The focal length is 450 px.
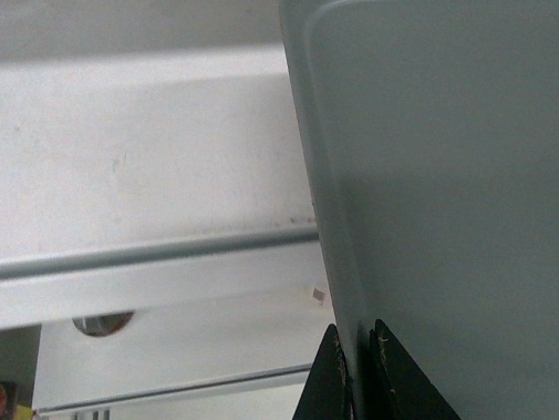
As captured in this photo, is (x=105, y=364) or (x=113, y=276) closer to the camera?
(x=113, y=276)

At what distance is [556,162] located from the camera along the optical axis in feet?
0.415

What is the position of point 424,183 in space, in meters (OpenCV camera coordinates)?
(0.040, -0.007, 0.122)

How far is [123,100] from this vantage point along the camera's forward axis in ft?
0.868

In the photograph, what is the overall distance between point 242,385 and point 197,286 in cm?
29.7

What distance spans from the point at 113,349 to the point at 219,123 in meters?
0.341

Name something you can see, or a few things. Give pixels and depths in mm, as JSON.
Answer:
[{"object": "shelf", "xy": [118, 201], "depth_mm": 225}]

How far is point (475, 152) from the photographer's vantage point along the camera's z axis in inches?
5.03

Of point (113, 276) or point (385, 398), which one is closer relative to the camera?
point (385, 398)

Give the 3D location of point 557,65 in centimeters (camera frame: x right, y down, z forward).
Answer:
(9.5, -5.0, 14.8)

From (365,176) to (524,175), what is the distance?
0.151 ft

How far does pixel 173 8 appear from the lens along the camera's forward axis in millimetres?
315

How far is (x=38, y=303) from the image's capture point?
0.212 meters

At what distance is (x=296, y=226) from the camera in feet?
0.701

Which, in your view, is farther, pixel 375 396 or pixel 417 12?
pixel 417 12

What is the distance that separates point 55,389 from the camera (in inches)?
18.42

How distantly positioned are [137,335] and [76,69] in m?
0.310

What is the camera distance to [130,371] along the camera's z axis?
0.475 m
